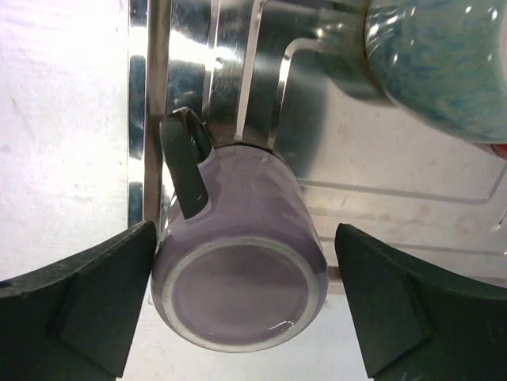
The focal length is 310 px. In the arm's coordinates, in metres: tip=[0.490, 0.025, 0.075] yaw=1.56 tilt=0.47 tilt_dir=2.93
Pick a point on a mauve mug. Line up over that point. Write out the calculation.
Mauve mug: at (240, 282)
Where the gripper would land: (245, 228)
Gap right in the image ≈ -0.004 m
Gap up in the image ≈ -0.013 m
Image right, in the arm's axes = (cos(yaw), sin(yaw)) = (cos(1.56), sin(1.56)) = (0.011, 1.000)
Image up, in the arm's axes = (-sin(yaw), cos(yaw)) = (-1.000, 0.011)
Move = gap right · image right + gap up · image up = -0.004 · (0.011, 1.000) + (-0.013) · (-1.000, 0.011) = (0.013, -0.004) m
Goal = tip + move = (0.490, 0.025) + (0.013, -0.004) = (0.503, 0.021) m
Length of the move = √(0.013² + (-0.004)²) = 0.014 m
Already lined up (within 0.02 m)? 0.014 < 0.02, so yes
